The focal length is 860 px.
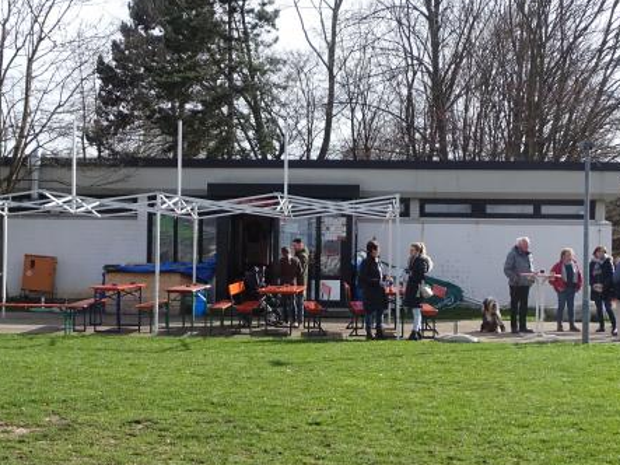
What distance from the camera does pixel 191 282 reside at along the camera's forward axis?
19.9 m

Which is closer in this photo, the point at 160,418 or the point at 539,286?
the point at 160,418

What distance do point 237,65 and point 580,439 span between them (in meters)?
29.7

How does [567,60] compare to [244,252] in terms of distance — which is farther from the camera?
[567,60]

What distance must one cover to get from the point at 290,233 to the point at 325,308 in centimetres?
192

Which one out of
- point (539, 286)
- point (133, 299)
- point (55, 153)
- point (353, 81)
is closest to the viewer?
point (539, 286)

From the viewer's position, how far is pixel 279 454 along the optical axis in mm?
6479

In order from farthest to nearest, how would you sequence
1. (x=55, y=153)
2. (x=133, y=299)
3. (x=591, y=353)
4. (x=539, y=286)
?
(x=55, y=153), (x=133, y=299), (x=539, y=286), (x=591, y=353)

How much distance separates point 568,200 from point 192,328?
39.1 feet

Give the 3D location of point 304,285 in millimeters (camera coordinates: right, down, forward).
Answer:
(-109, 1014, 16510)

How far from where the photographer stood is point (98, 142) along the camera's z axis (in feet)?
101

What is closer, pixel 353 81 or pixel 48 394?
pixel 48 394

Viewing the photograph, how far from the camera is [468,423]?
750cm

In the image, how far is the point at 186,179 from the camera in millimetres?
22845

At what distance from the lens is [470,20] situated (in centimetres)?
3527

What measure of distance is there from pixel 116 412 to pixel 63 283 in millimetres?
15902

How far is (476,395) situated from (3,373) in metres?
5.59

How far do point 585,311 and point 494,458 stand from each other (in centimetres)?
771

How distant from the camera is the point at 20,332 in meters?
15.2

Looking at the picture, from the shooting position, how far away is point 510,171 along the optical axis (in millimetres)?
22704

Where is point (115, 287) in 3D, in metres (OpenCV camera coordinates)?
(-3.58, 1.02, 15.67)

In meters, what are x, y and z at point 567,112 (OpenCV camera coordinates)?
(9.67, -4.49, 32.42)

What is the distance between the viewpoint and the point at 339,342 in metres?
13.9
